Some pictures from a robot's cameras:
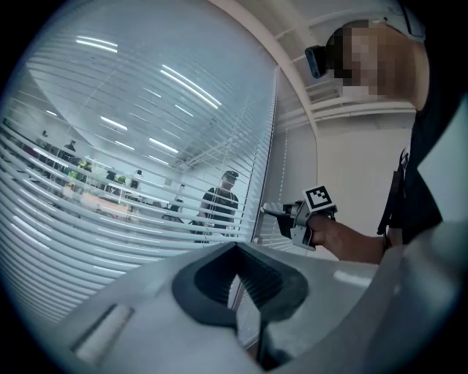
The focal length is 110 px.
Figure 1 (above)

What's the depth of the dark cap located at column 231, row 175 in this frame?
31.9 cm
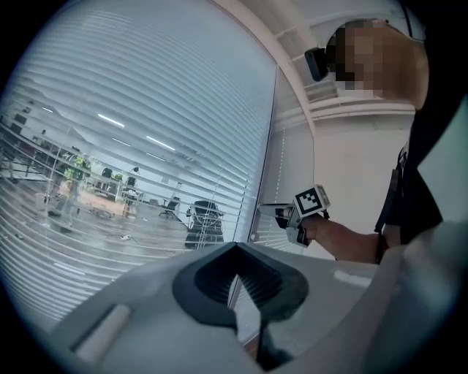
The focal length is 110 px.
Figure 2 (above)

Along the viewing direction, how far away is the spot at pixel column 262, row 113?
44.9 cm
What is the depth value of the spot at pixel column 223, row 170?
31.3 cm
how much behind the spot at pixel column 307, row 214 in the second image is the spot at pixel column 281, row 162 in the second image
32.9 cm
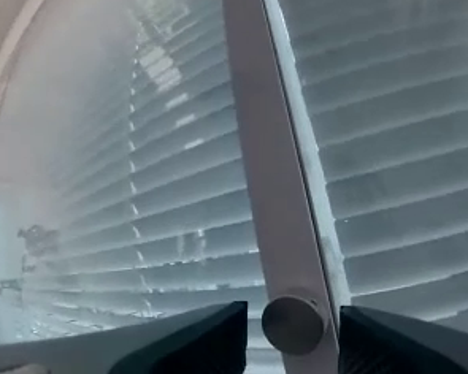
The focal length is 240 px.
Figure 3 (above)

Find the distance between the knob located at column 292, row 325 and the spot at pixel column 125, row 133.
25.6 cm
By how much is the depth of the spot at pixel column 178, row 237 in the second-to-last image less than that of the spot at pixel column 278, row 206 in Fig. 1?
7.6 cm
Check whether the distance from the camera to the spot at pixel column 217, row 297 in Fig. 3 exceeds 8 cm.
Yes
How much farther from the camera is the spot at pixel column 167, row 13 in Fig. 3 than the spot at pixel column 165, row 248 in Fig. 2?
6.3 cm
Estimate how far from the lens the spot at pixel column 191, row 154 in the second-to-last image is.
24.8 cm
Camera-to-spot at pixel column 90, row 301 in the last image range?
28.7 cm
